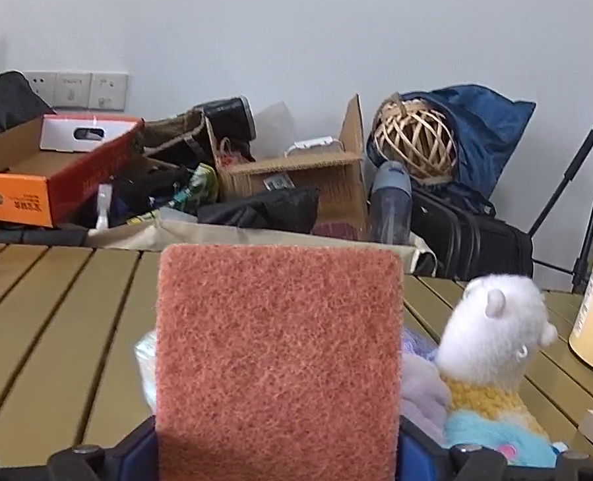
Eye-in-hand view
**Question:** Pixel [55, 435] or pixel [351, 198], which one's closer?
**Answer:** pixel [55, 435]

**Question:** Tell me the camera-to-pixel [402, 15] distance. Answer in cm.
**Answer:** 114.1

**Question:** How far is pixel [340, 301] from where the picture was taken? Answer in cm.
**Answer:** 13.0

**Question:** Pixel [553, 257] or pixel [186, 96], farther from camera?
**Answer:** pixel [553, 257]

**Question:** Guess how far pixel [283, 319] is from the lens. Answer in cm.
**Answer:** 12.9

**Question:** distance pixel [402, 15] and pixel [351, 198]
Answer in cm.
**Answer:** 63.1

